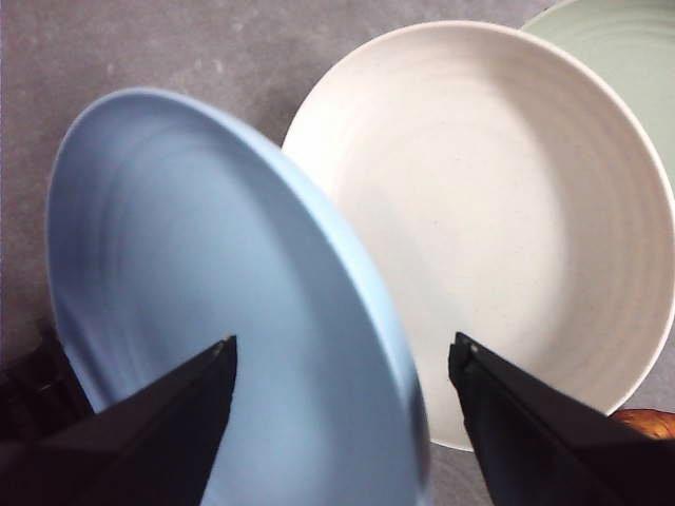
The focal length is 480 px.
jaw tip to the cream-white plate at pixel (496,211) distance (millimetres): 127
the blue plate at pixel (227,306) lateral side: left
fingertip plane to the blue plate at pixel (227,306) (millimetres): 53
